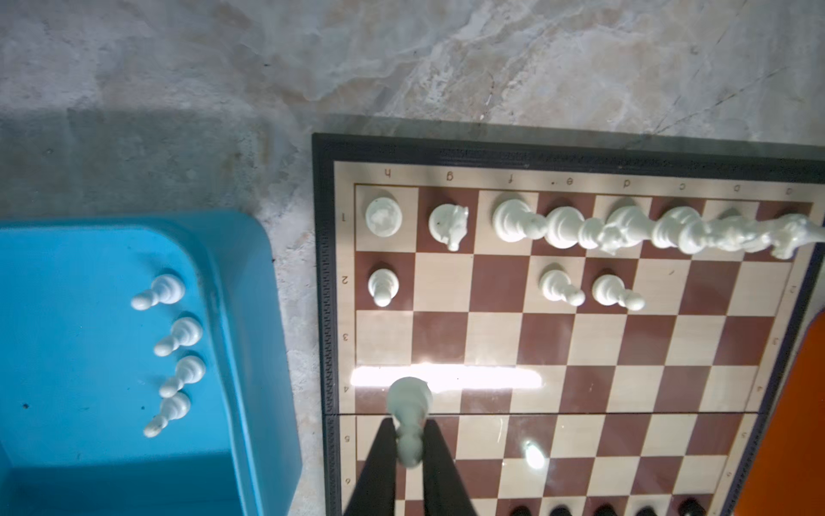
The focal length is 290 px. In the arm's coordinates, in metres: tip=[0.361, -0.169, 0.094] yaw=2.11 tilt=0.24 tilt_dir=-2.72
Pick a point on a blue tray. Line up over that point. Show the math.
Blue tray: at (84, 373)
Spot straight below the gripper: (400, 332)
Gap right in the image: about -0.191 m
Gap up in the image: about -0.028 m
Image right, in the arm's axes = (cos(yaw), sin(yaw)) = (cos(2.11), sin(2.11)) = (-0.513, 0.858)
Image up, in the arm's axes = (-sin(yaw), cos(yaw)) = (-0.858, -0.513)
Move = gap right * image right + gap up * image up = -0.191 * (-0.513, 0.858) + (-0.028) * (-0.858, -0.513) = (0.122, -0.150) m
Target = tip + move = (0.361, -0.169) + (0.122, -0.150) = (0.483, -0.319) m
Distance to move = sqrt(0.122^2 + (-0.150)^2) = 0.193 m
Lined up already (within 0.02 m)? 0.193 >= 0.02, so no
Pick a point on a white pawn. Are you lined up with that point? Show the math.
White pawn: at (190, 370)
Spot straight below the gripper: (400, 332)
Gap right in the image: about -0.122 m
Gap up in the image: about -0.023 m
Image right, in the arm's axes = (cos(yaw), sin(yaw)) = (cos(2.11), sin(2.11)) = (-0.513, 0.858)
Image up, in the arm's axes = (-sin(yaw), cos(yaw)) = (-0.858, -0.513)
Move = gap right * image right + gap up * image up = -0.122 * (-0.513, 0.858) + (-0.023) * (-0.858, -0.513) = (0.082, -0.093) m
Target = tip + move = (0.361, -0.169) + (0.082, -0.093) = (0.443, -0.262) m
Distance to move = sqrt(0.082^2 + (-0.093)^2) = 0.124 m
Lined up (within 0.02 m)? 0.124 >= 0.02, so no
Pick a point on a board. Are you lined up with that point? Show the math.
Board: at (634, 425)
Spot straight below the gripper: (400, 332)
Gap right in the image: about 0.150 m
Gap up in the image: about -0.064 m
Image right, in the arm's axes = (cos(yaw), sin(yaw)) = (cos(2.11), sin(2.11)) = (-0.513, 0.858)
Image up, in the arm's axes = (-sin(yaw), cos(yaw)) = (-0.858, -0.513)
Move = gap right * image right + gap up * image up = 0.150 * (-0.513, 0.858) + (-0.064) * (-0.858, -0.513) = (-0.022, 0.162) m
Target = tip + move = (0.361, -0.169) + (-0.022, 0.162) = (0.339, -0.007) m
Distance to move = sqrt((-0.022)^2 + 0.162^2) = 0.163 m
Lined up (within 0.02 m)? 0.163 >= 0.02, so no
